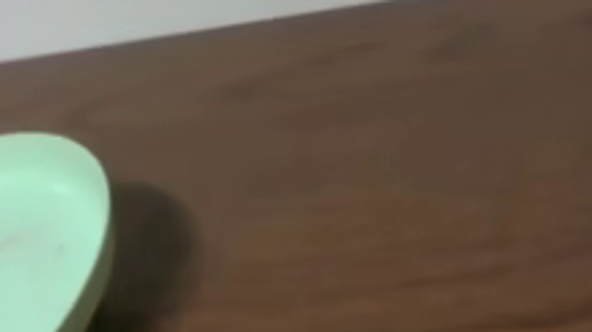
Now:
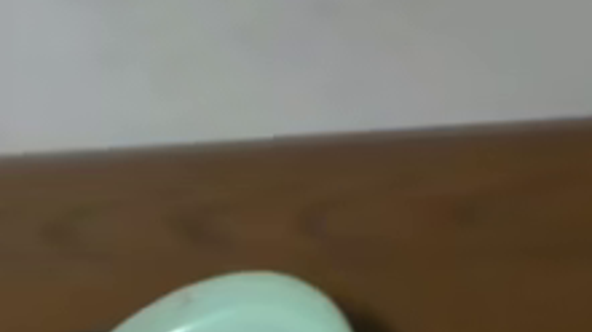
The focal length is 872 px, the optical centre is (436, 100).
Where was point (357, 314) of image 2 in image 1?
[124, 180]
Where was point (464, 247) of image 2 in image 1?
[246, 120]
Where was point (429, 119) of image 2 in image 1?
[212, 18]
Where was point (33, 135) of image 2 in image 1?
out of view
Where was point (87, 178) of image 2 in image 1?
out of view
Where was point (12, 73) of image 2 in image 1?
out of view
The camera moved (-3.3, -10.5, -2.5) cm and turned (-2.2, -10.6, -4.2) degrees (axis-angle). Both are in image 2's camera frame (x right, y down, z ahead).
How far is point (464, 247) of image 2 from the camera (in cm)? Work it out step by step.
Match in image 1: (246, 120)
Lens distortion: small
Without the rotation = (246, 120) rotated by (2.2, 10.6, 4.2) degrees = (410, 79)
Disparity in y = 79 - 247 = -168 px
Pixels from centre = 79 - 100 = -21 px
Depth = (focal length · move down - pixels from centre · move ahead) / disparity = (872 · (-10.5) - (-21) · (-2.5)) / (-168) = (-9156 - 52.5) / (-168) = -9208.5 / (-168) = 54.8 cm
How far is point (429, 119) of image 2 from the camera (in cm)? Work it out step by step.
Match in image 1: (212, 18)
Lens distortion: small
Without the rotation = (212, 18) rotated by (2.2, 10.6, 4.2) degrees = (385, -23)
Disparity in y = -23 - 119 = -142 px
Pixels from centre = -23 - 100 = -123 px
Depth = (focal length · move down - pixels from centre · move ahead) / disparity = (872 · (-10.5) - (-123) · (-2.5)) / (-142) = (-9156 - 307.5) / (-142) = -9463.5 / (-142) = 66.6 cm
